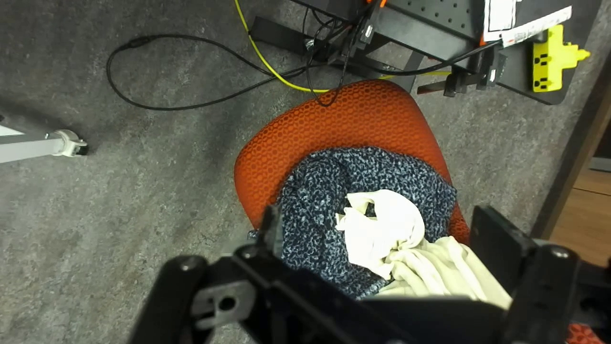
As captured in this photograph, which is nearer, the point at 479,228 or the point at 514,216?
the point at 479,228

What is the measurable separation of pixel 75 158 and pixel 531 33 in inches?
52.16

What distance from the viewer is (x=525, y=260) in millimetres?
121

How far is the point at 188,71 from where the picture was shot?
3.984 ft

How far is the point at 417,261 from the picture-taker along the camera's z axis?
72.5 cm

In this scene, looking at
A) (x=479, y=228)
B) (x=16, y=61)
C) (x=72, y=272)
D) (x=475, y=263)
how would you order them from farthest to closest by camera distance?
(x=72, y=272) → (x=16, y=61) → (x=475, y=263) → (x=479, y=228)

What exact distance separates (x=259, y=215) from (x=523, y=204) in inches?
48.70

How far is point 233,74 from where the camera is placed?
1238mm

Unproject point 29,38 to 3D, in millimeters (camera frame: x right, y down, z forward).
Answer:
(-889, -432, 1124)

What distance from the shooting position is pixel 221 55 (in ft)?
4.011

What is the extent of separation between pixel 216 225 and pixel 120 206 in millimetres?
343

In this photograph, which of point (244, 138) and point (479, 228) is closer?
point (479, 228)

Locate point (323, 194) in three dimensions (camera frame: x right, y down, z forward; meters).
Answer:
(0.036, 0.045, 0.742)

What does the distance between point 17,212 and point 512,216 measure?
188.9 cm

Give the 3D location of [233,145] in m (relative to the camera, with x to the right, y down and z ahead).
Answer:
(-0.269, -0.102, 1.281)

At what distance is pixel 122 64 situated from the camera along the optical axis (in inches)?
46.38

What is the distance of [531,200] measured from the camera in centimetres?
149.7

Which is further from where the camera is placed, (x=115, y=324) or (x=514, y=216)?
(x=514, y=216)

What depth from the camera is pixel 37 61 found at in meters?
1.138

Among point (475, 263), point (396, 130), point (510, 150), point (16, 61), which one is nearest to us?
point (475, 263)

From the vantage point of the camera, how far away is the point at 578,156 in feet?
4.612

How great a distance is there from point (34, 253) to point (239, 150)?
2.610ft

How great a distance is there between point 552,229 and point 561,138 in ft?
1.265
